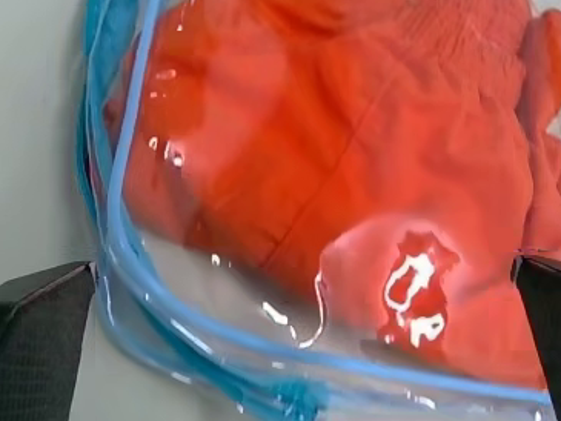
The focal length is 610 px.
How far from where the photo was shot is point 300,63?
0.645ft

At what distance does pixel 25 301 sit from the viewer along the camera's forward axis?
74 mm

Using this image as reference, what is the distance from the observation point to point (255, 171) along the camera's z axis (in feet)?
0.567

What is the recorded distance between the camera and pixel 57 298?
3.33 inches

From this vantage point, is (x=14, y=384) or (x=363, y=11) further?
(x=363, y=11)

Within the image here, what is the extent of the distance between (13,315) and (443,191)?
144 mm

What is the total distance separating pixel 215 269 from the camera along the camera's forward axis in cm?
17.4

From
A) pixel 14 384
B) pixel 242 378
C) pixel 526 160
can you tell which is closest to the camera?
pixel 14 384

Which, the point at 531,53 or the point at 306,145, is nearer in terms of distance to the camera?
the point at 306,145

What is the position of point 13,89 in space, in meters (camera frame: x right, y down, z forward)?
(-0.086, -0.039, 0.195)

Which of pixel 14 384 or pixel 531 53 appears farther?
pixel 531 53

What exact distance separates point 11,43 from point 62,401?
6.18 inches

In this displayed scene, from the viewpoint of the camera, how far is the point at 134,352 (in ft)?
0.524

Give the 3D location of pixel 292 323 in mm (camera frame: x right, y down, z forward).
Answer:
(3, 32, 172)

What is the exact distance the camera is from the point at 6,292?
80 mm

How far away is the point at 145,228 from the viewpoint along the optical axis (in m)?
0.170

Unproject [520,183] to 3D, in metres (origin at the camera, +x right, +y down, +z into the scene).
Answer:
(0.080, -0.009, 0.201)

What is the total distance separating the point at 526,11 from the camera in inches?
10.40

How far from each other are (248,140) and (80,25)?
88mm

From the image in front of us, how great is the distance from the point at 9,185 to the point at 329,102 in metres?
0.099

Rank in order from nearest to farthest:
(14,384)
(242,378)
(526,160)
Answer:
(14,384)
(242,378)
(526,160)

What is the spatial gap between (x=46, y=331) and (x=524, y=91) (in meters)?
0.210
